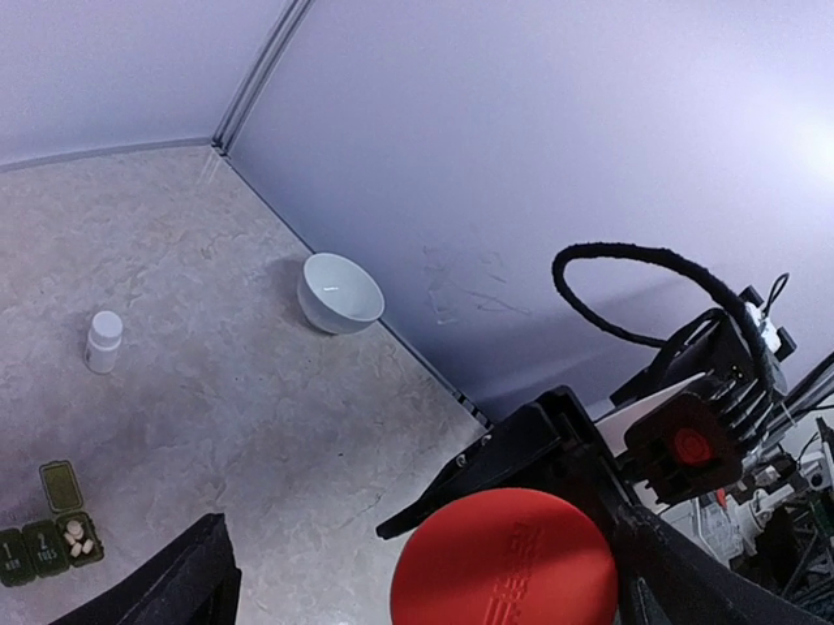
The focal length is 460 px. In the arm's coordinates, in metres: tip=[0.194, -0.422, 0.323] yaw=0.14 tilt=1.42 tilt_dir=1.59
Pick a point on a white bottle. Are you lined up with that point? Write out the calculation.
White bottle: pixel (106, 331)
Spot straight below the gripper: (424, 540)
Offset right in the image: about -0.151 m
Offset up in the image: about 0.217 m
Image right, in the arm's axes = (cos(yaw), sin(yaw)) = (cos(0.14), sin(0.14)) = (0.990, 0.140)
Image up, in the arm's axes = (-sin(yaw), cos(yaw)) = (-0.140, 0.990)
Move = offset right * image right + offset up * image up = -0.151 * (0.990, 0.140) + 0.217 * (-0.140, 0.990) = (-0.180, 0.194) m
New position = tip + move = (0.194, -0.422) + (-0.180, 0.194) = (0.014, -0.228) m
Length of the move = sqrt((-0.180)^2 + 0.194^2) = 0.265 m
Lined up (within 0.02 m)? 0.265 >= 0.02, so no
